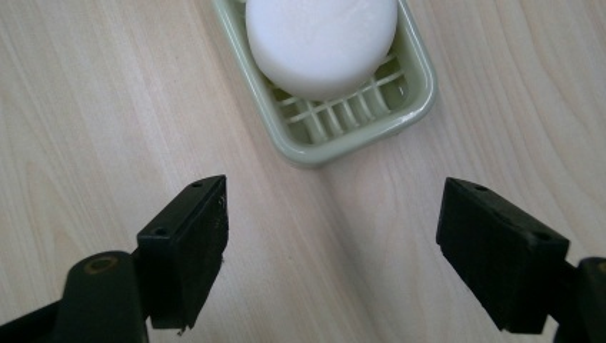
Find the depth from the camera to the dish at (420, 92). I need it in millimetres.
148
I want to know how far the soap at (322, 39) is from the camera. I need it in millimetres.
125
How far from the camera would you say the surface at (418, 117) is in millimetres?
146
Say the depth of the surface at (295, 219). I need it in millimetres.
179
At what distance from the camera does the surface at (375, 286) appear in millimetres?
178
